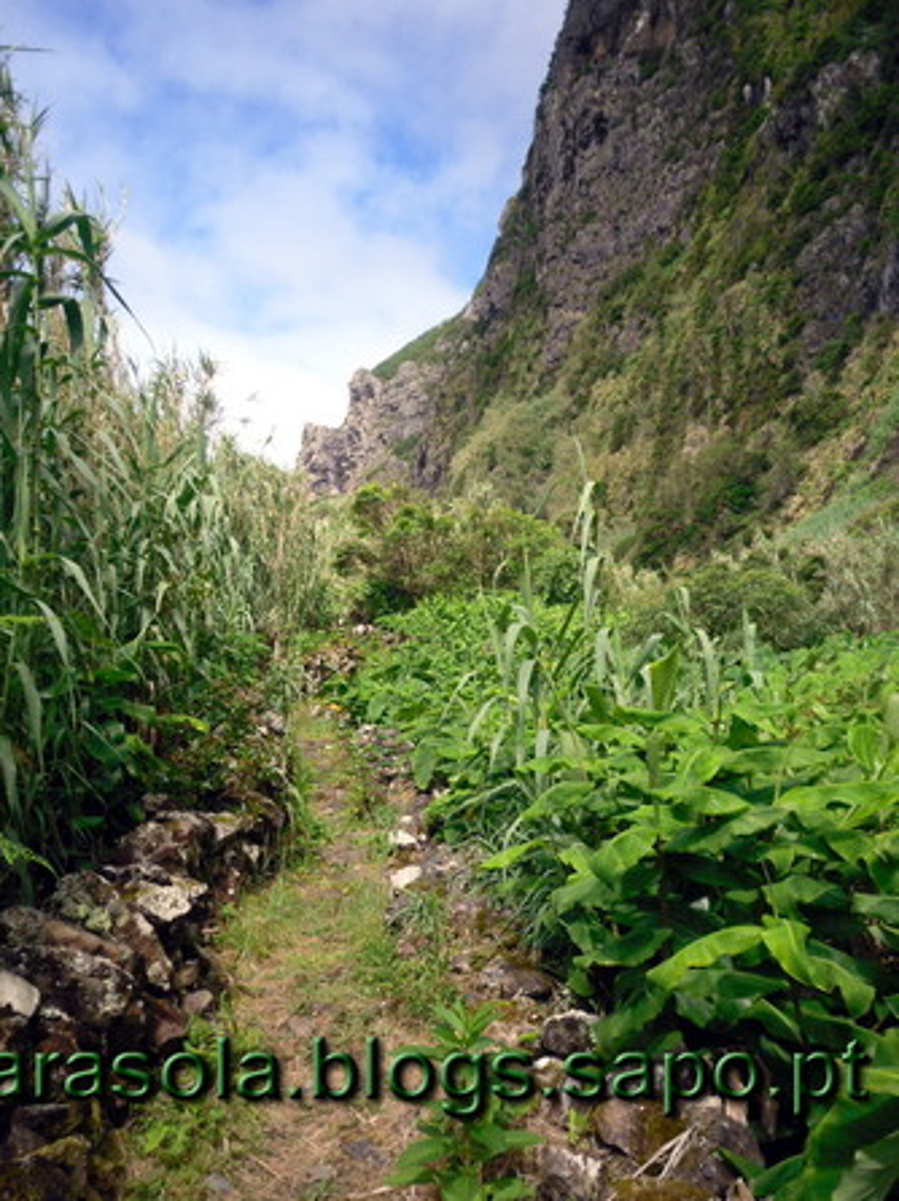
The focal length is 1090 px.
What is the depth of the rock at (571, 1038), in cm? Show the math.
Opposite edges: (538, 1036), (595, 1036)
True size ≈ 19.2 cm
Size in the image = 595 - 538 = 57 px
Depth = focal length × true size / size in the image = 1090 × 19.2 / 57 = 367.2 cm
